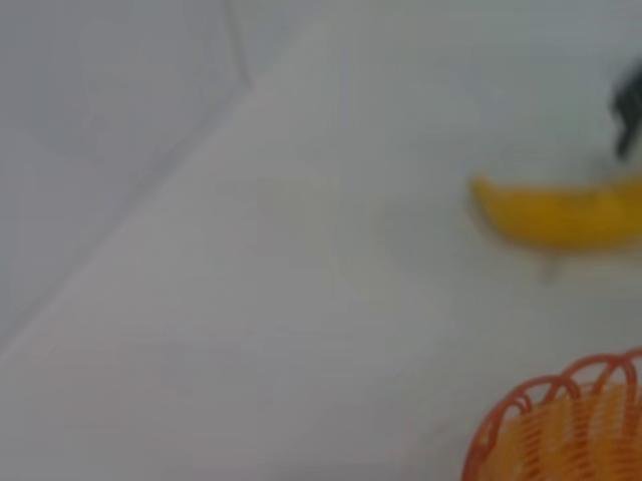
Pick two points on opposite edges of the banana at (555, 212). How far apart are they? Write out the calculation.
Physical size ≈ 4.1 cm
Edge pixels: (555, 189), (556, 249)
Size in pixels = √((556 − 555)² + (249 − 189)²) = 60 px
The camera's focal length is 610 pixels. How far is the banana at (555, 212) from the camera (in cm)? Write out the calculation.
Depth = focal length × physical size / size in pixels = 610 × 4.1 / 60 = 41.7 cm
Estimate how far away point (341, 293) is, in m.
0.408
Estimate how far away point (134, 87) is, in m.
0.483
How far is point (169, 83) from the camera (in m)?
0.519
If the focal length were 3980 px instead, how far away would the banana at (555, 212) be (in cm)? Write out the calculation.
Depth = focal length × physical size / size in pixels = 3980 × 4.1 / 60 = 272.0 cm
